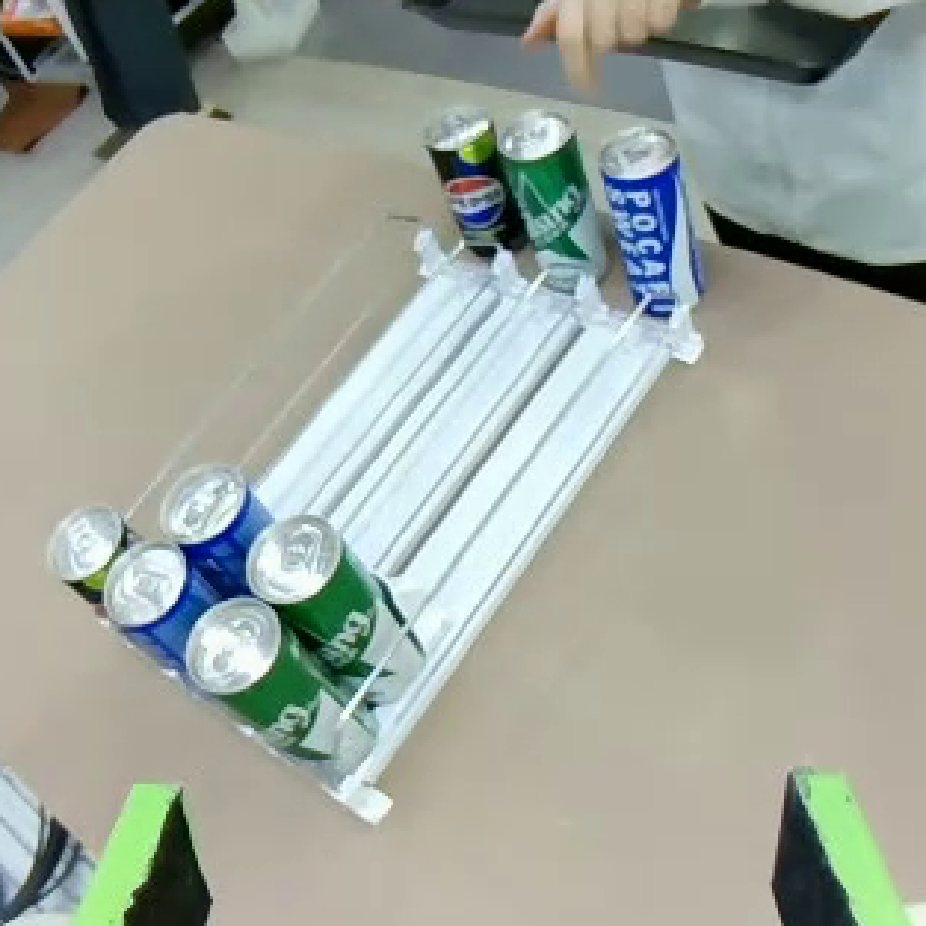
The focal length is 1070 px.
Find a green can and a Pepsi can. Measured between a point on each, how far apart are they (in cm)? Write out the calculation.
Green can: pixel (247, 658), depth ≈ 49.8 cm
Pepsi can: pixel (463, 140), depth ≈ 73.1 cm
Gap in the image plane ≈ 33.3 cm
Depth gap = 73.1 − 49.8 = 23.3 cm
Straight-line distance = √(gap in the image plane² + depth gap²) = √(33.3² + 23.3²) = 40.6 cm
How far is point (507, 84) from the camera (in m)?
2.455
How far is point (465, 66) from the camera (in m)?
2.555
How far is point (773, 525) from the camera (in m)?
0.626
